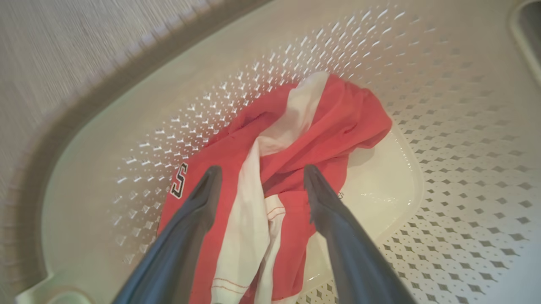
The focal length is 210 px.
how far away is the red clothing at (x=321, y=126) from the camera in this shot
Measure in inches.

I'd estimate 6.5in.

quick check: the surface at (x=488, y=108) or the surface at (x=59, y=78) closer to cam?

That's the surface at (x=488, y=108).

What's the distance to the surface at (x=257, y=20) from the camera position, in inches?

10.8in from the camera.

Give the depth of the surface at (x=323, y=107) relative to the camera. Measure in inches.

I'd say 6.6in.

I want to know how far the surface at (x=282, y=161) is from the camera. Measure in inches.

The camera is 6.6in from the surface at (x=282, y=161).

Of the surface at (x=119, y=71) and the surface at (x=434, y=189), is the latter farther from the camera?

No

